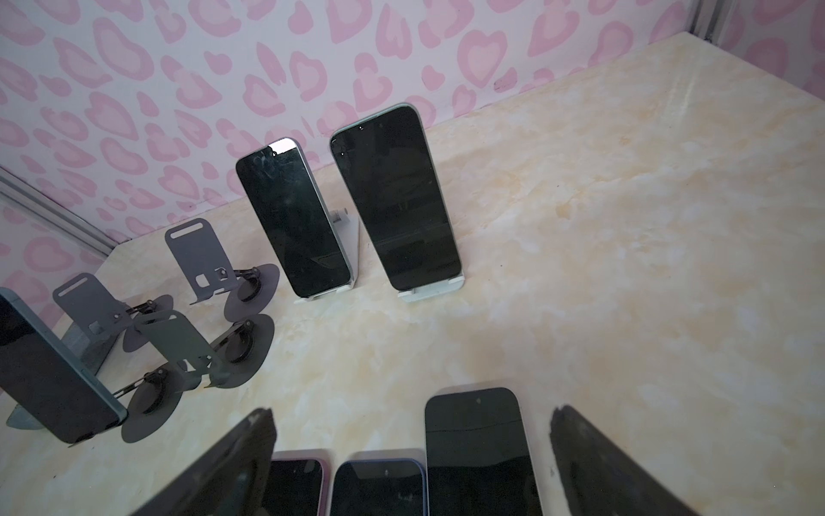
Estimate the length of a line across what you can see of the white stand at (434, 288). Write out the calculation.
Real size: about 6.4 cm
Opposite edges: (402, 299), (464, 279)
Apparent size = sqrt((464 - 402)^2 + (299 - 279)^2) = 65 px
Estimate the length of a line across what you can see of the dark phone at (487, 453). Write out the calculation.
Real size: about 6.8 cm
Opposite edges: (427, 456), (528, 451)
Apparent size = sqrt((528 - 427)^2 + (456 - 451)^2) = 101 px
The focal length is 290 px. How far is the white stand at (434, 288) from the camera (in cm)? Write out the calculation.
Depth = focal length * real size / apparent size = 290 * 6.4 / 65 = 28.6 cm
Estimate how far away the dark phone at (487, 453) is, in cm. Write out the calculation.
Depth = focal length * real size / apparent size = 290 * 6.8 / 101 = 19.5 cm
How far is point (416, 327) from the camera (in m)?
0.276
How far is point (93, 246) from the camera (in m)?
0.664
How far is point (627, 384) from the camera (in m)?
0.197
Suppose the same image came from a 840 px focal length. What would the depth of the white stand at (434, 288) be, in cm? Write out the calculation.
Depth = focal length * real size / apparent size = 840 * 6.4 / 65 = 82.7 cm
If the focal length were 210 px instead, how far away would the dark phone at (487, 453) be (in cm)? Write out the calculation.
Depth = focal length * real size / apparent size = 210 * 6.8 / 101 = 14.1 cm
